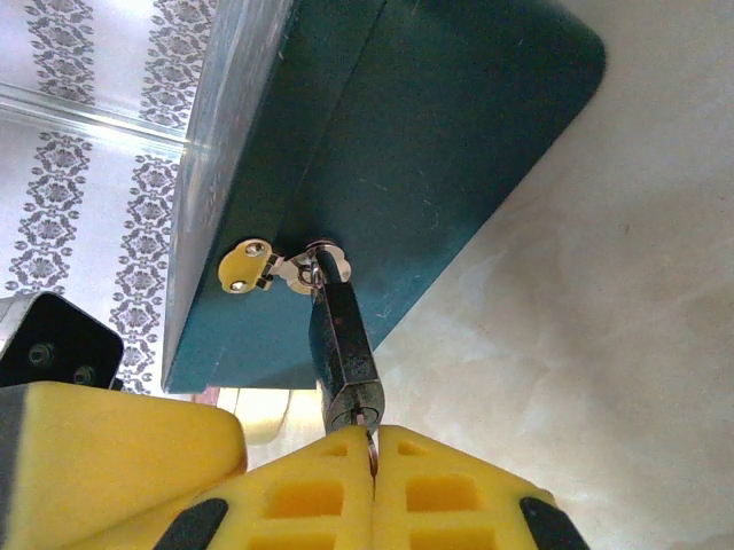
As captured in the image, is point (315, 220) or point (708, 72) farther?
point (315, 220)

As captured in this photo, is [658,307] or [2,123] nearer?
[658,307]

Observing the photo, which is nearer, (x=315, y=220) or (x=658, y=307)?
(x=658, y=307)

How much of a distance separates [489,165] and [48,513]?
0.382 ft

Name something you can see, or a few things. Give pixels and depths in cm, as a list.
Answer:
- key (371, 439): 8.4 cm
- hasp (301, 265): 12.7 cm
- tin (459, 148): 11.2 cm
- padlock (344, 344): 9.7 cm

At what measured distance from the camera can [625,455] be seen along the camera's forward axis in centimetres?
9.1

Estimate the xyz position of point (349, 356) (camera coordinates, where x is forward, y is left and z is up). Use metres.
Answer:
(0.095, 0.004, -0.016)

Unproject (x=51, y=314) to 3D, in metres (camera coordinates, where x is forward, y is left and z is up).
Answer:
(0.159, 0.112, -0.012)

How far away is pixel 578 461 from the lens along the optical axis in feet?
0.33

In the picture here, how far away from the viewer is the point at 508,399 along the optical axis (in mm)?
120

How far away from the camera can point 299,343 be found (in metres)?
0.17

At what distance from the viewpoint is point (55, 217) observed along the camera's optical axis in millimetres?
675

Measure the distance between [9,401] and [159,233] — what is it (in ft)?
2.39

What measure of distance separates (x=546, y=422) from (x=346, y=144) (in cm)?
8.1

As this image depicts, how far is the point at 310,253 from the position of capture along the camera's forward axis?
0.12 m

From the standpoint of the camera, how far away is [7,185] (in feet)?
2.14

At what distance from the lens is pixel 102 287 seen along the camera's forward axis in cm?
68.5

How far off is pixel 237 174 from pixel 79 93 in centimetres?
74.8
